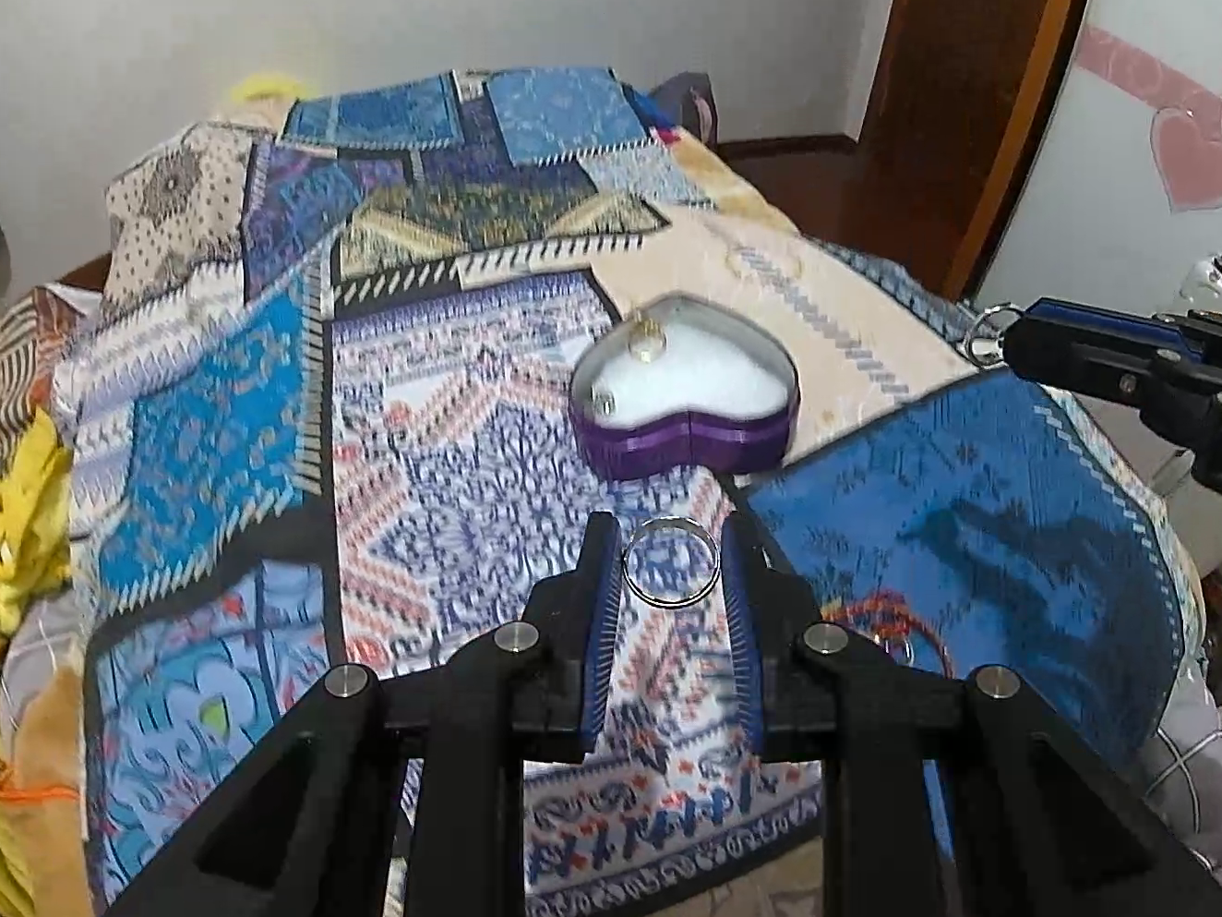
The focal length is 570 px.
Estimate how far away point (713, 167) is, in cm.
71.9
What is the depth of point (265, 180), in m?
0.453
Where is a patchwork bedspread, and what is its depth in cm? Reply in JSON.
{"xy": [316, 381], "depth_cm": 26.7}
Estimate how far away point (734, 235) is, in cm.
40.5
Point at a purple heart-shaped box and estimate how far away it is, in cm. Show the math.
Position in the image: (711, 436)
Opposite edges: (571, 391), (797, 379)
Apparent span = √((797 - 571)² + (391 - 379)²) = 226 px
Actual span ≈ 9.9 cm
Depth = focal length × actual span / apparent span = 570 × 9.9 / 226 = 25.0 cm
